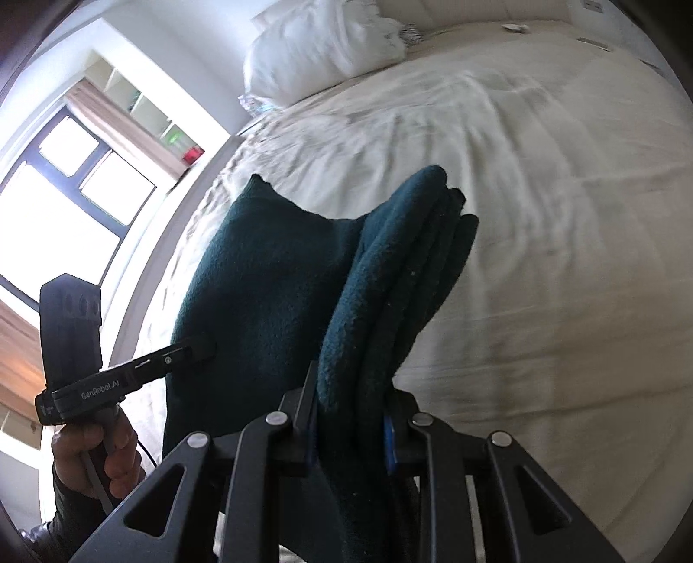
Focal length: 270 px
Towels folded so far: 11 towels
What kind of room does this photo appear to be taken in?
It appears to be taken in a bedroom.

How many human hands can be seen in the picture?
There is one human hand visible.

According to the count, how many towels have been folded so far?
So far, 11 towels have been folded.

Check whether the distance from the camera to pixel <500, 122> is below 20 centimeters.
no

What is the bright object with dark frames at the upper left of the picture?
A window

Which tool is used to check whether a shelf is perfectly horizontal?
A spirit level is used to check whether a shelf is horizontal.

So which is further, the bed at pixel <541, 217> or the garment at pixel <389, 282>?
the bed

